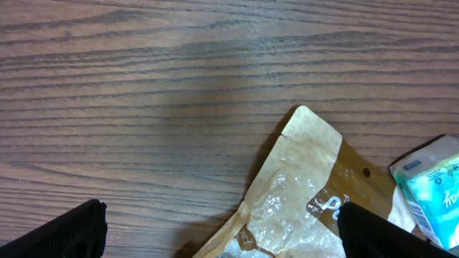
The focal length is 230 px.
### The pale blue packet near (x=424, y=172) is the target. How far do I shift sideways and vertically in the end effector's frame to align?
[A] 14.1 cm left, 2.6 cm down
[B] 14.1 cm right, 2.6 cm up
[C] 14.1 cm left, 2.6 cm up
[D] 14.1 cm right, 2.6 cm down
D

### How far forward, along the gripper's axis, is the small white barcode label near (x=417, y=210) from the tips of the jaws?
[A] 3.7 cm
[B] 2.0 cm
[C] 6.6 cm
C

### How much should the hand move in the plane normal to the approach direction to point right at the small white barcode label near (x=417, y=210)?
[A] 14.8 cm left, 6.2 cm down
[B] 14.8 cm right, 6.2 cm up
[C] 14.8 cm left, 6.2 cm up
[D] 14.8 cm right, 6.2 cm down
D

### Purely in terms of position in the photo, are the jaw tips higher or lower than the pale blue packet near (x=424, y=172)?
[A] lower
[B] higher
A

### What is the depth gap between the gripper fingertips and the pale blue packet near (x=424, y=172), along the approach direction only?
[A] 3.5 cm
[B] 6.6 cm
B

